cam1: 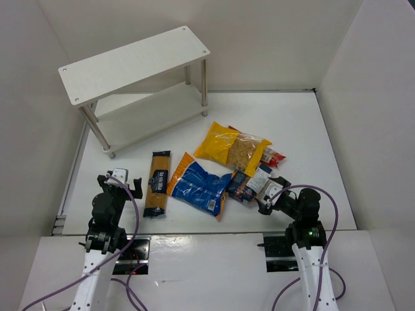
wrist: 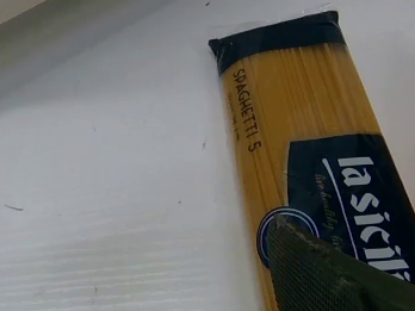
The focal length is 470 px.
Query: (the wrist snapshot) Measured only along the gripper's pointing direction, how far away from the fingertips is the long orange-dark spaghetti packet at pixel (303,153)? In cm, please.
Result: 7.6 cm from the fingertips.
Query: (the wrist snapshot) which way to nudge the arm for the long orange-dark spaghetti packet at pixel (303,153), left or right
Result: Hmm, right.
